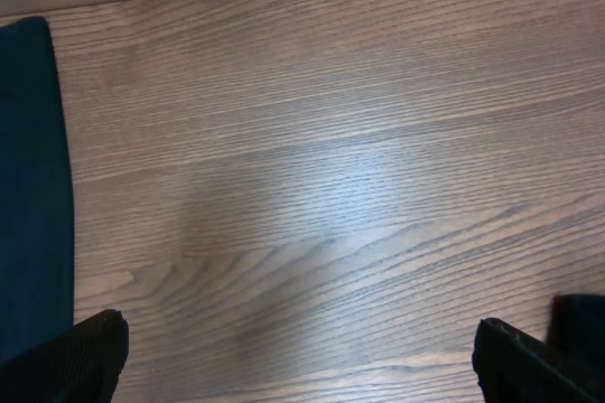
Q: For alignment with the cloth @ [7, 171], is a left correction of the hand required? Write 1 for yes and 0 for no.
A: 1
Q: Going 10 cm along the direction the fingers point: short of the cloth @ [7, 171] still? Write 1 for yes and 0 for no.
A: 1
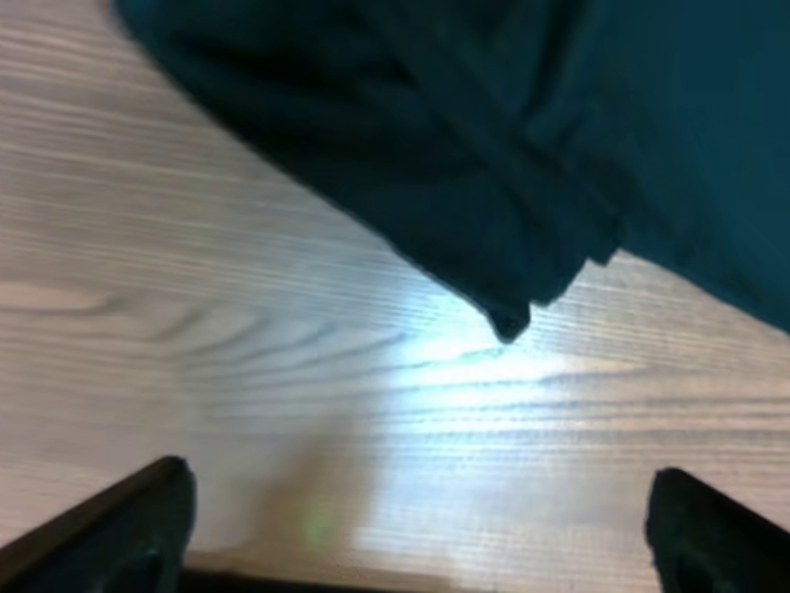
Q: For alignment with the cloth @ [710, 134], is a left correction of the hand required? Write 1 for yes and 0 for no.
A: 0
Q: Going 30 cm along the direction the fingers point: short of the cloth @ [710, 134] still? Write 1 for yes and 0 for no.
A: 0
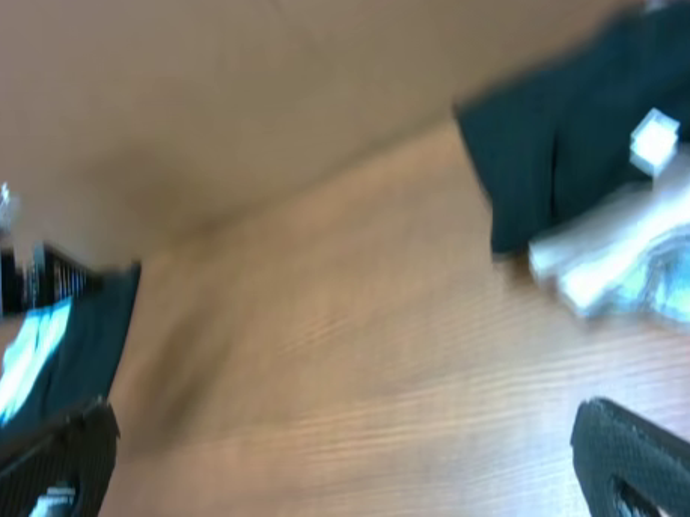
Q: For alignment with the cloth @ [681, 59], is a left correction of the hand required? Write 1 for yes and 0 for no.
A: 0
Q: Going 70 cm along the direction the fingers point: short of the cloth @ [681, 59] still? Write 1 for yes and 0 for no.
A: 0
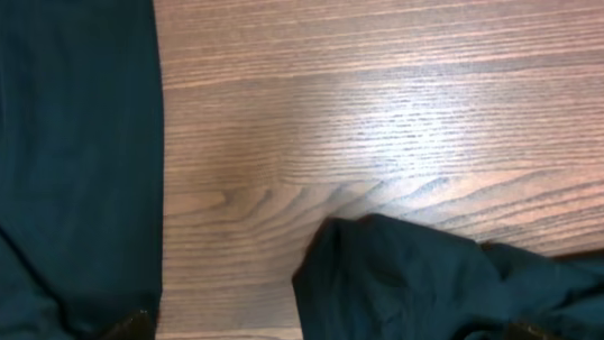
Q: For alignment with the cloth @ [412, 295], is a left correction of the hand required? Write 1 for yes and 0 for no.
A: 0
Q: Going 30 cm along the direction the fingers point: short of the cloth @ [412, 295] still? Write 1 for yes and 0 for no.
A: 0
